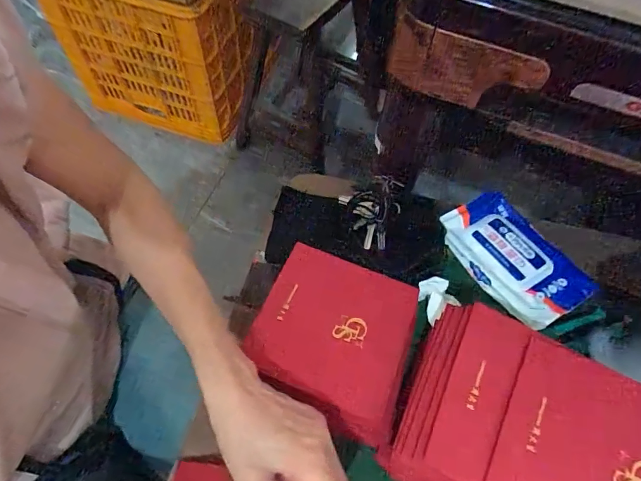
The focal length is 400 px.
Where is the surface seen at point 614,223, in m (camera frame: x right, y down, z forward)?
(0.307, -0.018, 0.418)

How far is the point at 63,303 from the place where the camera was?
315 millimetres

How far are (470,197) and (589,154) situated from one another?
13.1 cm

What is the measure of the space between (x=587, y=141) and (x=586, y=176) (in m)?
0.05

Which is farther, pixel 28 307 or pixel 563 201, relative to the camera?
pixel 563 201

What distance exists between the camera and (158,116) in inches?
45.94

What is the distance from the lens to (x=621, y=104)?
325mm

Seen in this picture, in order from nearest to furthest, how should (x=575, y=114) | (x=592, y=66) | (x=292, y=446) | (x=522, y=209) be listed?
(x=292, y=446) → (x=592, y=66) → (x=575, y=114) → (x=522, y=209)

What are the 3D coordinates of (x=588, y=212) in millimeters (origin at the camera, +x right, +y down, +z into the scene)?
(282, -30, 423)

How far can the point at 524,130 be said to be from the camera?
378 millimetres

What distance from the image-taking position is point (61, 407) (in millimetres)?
361

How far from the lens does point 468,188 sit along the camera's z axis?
47.4 centimetres

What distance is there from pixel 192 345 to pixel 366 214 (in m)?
0.24

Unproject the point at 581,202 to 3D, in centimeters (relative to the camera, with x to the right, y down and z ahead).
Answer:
(27.4, -4.0, 42.0)

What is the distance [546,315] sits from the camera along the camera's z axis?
428 mm

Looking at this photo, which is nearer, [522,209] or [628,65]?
[628,65]

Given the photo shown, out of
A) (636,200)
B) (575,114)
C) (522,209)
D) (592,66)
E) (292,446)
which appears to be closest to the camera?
(292,446)

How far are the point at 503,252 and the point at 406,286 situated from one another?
0.14 m

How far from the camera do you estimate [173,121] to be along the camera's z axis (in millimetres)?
1165

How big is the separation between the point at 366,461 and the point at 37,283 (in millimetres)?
306

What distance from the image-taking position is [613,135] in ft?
1.15

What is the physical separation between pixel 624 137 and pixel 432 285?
0.700 ft

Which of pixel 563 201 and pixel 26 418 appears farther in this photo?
pixel 563 201
